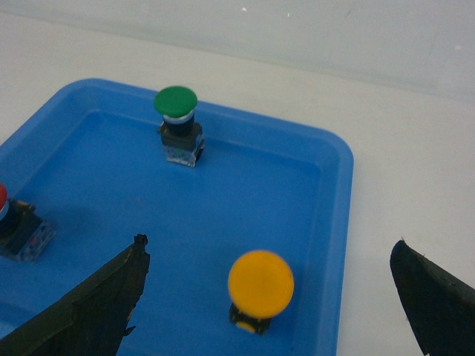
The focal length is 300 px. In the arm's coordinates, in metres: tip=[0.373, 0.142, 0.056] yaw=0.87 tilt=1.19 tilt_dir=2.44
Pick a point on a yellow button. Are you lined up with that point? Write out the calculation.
Yellow button: at (260, 289)
Spot straight below the gripper: (256, 316)
Error right in the picture ≈ 0.001 m
Error up in the picture ≈ 0.014 m
Picture right, in the arm's axes = (cos(yaw), sin(yaw)) = (cos(0.87), sin(0.87)) = (0.645, 0.764)
Picture up, in the arm's axes = (-sin(yaw), cos(yaw)) = (-0.764, 0.645)
Move = error right * picture right + error up * picture up = 0.001 * (0.645, 0.764) + 0.014 * (-0.764, 0.645) = (-0.010, 0.010) m
Target = tip + move = (0.373, 0.142) + (-0.010, 0.010) = (0.363, 0.152) m
Distance to move = sqrt((-0.010)^2 + 0.010^2) = 0.014 m
Lined up (within 0.02 m)? 0.014 < 0.02, so yes
